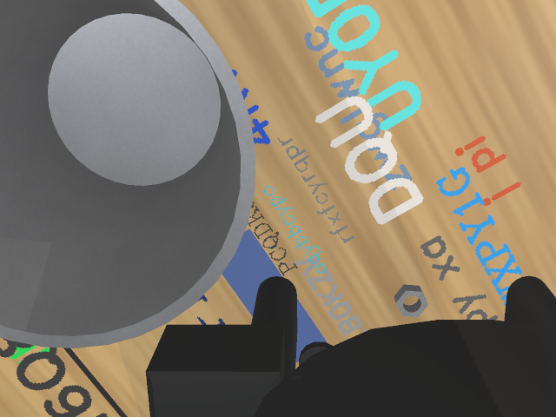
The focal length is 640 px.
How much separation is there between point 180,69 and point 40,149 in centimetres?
4.8

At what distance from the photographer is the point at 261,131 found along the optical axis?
20.4 centimetres

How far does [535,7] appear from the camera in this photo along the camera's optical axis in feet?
0.62

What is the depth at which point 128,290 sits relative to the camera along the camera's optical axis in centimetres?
15.4

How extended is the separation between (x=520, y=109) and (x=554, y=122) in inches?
0.47

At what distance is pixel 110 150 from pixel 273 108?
0.05 metres

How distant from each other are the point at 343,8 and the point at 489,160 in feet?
0.22

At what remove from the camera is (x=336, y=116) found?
0.661 feet

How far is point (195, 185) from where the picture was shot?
0.19 metres

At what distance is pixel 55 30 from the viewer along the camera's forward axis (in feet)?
0.59

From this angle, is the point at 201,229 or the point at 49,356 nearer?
the point at 201,229

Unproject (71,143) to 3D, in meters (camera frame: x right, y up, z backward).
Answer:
(-0.065, 0.020, -0.203)

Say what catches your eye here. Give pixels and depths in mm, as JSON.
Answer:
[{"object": "cup", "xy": [82, 167], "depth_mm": 204}, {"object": "nut", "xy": [410, 308], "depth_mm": 219}]

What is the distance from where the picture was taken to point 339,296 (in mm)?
222

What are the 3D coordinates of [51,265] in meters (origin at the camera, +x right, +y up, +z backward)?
(-0.057, -0.014, -0.163)

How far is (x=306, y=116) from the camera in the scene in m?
0.20

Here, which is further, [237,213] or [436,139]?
[436,139]

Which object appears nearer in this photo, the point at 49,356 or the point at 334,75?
the point at 334,75
